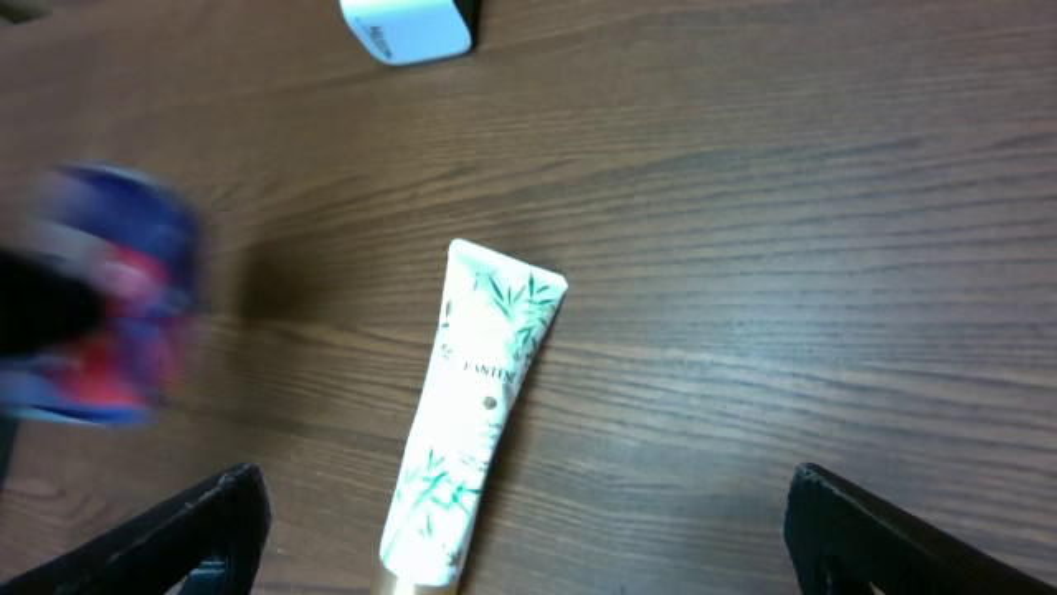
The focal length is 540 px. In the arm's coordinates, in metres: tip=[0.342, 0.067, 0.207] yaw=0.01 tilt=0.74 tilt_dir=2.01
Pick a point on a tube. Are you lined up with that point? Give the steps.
Tube: pixel (501, 299)
Going straight down, the gripper lands at: (667, 443)
Error right in the image ≈ -0.082 m
Error up in the image ≈ 0.078 m
Image right, in the arm's axes = (cos(yaw), sin(yaw)) = (cos(0.01), sin(0.01)) = (1.000, 0.010)
Image up, in the arm's axes = (-sin(yaw), cos(yaw)) = (-0.010, 1.000)
Move = error right × image right + error up × image up = -0.082 × (1.000, 0.010) + 0.078 × (-0.010, 1.000) = (-0.083, 0.077) m
Target = tip + move = (0.342, 0.067) + (-0.083, 0.077) = (0.259, 0.144) m
Distance to move = √((-0.083)² + 0.077²) = 0.113 m
Lined up (within 0.02 m)? 0.113 ≥ 0.02, so no
